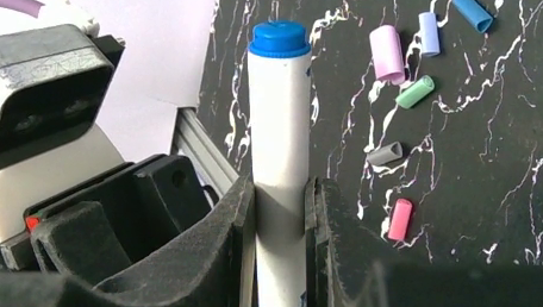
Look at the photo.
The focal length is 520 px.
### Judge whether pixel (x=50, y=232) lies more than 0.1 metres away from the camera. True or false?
True

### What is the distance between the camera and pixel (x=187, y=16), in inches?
28.4 inches

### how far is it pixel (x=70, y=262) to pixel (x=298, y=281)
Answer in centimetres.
7.5 centimetres

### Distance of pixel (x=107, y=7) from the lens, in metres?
0.672 metres

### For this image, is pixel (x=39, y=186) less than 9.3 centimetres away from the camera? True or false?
False

